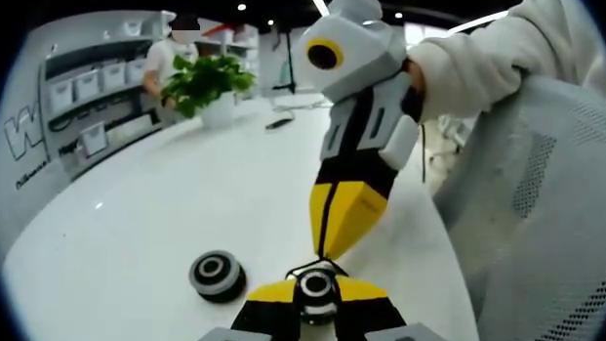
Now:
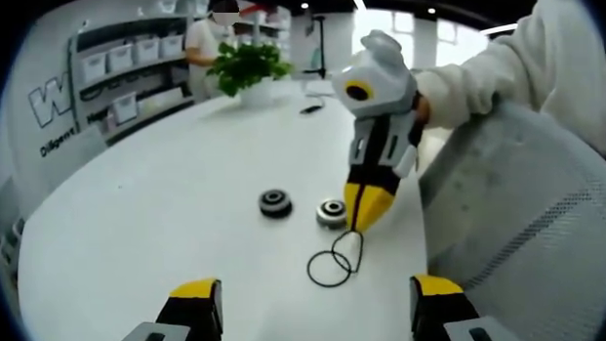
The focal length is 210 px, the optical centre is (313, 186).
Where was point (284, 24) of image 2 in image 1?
[252, 43]
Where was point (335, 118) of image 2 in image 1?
[307, 129]
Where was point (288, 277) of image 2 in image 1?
out of view
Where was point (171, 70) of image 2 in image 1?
[139, 97]
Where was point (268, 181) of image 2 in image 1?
[215, 230]
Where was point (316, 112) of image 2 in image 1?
[285, 126]
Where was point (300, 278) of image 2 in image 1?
out of view
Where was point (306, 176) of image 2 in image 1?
[270, 217]
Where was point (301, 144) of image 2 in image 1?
[264, 167]
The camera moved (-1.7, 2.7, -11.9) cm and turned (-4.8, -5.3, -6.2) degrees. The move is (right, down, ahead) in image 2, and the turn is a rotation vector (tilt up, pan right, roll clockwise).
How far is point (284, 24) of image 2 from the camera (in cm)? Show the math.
Same point in image 1: (252, 43)
Lens distortion: too large to triangulate
Estimated depth ≈ 353.0 cm
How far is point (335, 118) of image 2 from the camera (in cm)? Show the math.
Same point in image 1: (307, 129)
Lens distortion: small
Corrected for the turn = (307, 129) rotated by (4.8, 5.3, 6.2) degrees = (334, 110)
Disparity in y = 110 - 118 = -8 px, too small to triangulate
Estimated depth ≈ 63.5 cm
